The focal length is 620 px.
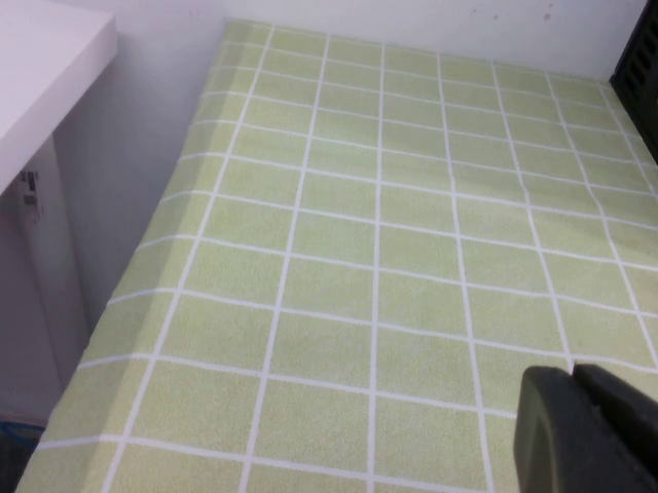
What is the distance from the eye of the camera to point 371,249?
343 mm

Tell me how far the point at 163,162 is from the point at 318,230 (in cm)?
32.3

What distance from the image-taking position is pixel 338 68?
19.64 inches

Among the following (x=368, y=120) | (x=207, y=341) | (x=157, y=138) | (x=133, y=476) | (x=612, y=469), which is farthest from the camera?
(x=157, y=138)

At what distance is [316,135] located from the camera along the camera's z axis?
42.0 cm

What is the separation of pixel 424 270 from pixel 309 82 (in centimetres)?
20.5

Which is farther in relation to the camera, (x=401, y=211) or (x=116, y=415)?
(x=401, y=211)

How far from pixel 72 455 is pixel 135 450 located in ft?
0.07

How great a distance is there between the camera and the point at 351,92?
472 millimetres

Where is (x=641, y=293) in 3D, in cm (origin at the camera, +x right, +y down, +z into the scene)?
(17.4, 2.2, 35.3)

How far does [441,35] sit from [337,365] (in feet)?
1.20

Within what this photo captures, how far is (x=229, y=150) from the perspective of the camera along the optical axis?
390 mm

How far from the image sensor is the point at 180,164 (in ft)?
1.24

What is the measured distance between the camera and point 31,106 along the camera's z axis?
40.8cm

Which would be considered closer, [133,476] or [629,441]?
[629,441]

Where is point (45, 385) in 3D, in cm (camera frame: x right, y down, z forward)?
(-36.2, 16.8, 80.3)

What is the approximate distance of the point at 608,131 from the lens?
492 mm

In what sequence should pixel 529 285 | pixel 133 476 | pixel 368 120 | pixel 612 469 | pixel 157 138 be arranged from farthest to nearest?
pixel 157 138
pixel 368 120
pixel 529 285
pixel 133 476
pixel 612 469

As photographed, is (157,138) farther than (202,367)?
Yes

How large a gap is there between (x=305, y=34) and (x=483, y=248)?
275 mm

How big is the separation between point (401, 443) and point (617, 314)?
15.5 cm

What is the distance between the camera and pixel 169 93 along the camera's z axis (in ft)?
1.87

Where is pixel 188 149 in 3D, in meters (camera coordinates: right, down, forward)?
(-0.089, -0.065, 0.393)
